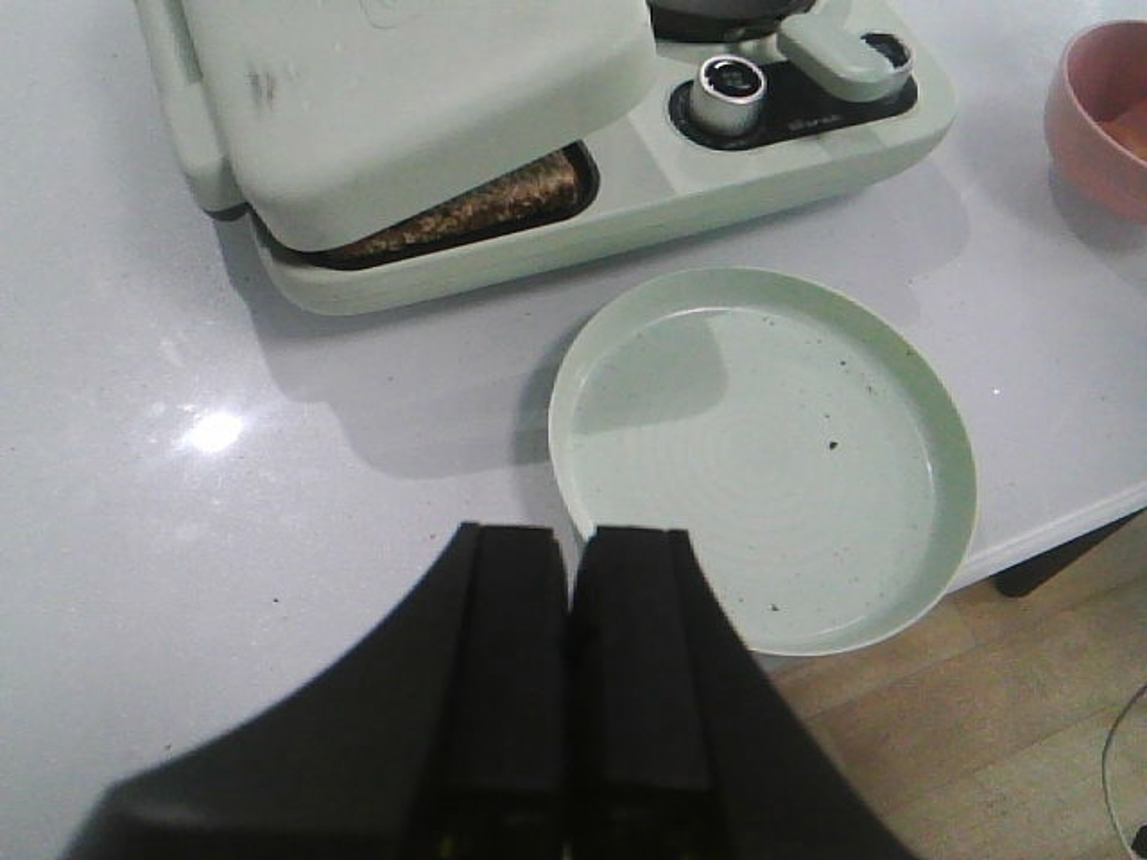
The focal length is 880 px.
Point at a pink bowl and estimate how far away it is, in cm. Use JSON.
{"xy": [1101, 76], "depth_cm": 50.2}
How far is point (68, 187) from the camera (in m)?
0.425
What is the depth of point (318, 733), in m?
0.071
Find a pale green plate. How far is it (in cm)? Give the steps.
Pixel: (739, 407)
Endpoints: (585, 329), (951, 574)
Size in pixels = √((951 - 585)² + (574 - 329)²) = 440 px
Physical size ≈ 18.1 cm
Distance from the camera = focal length × physical size / size in pixels = 880 × 18.1 / 440 = 36.2 cm
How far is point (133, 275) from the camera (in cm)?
40.4
